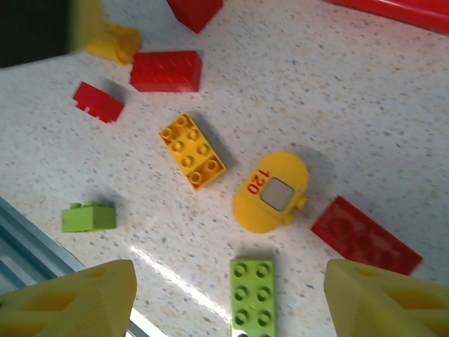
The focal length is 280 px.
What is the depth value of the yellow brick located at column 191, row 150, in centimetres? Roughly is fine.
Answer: The camera is 23 cm from the yellow brick located at column 191, row 150.
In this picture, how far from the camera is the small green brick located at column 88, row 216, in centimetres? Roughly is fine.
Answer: The camera is 23 cm from the small green brick located at column 88, row 216.
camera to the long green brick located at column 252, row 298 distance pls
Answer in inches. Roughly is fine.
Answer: Its depth is about 8 in.
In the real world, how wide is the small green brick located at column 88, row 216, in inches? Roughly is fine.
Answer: I'd estimate 1 in.
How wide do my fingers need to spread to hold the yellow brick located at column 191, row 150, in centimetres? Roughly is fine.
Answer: Around 3 cm across.
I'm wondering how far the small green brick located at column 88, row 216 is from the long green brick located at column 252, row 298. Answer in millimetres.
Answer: Somewhere around 147 mm.
